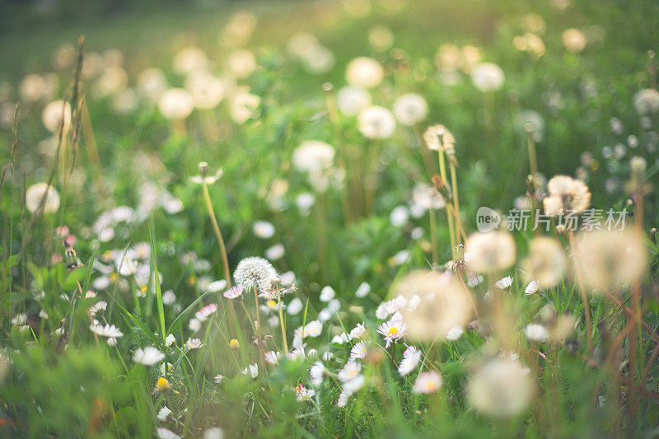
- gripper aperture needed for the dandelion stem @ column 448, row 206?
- Approximately 3mm.
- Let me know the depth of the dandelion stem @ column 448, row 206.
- Approximately 585mm.
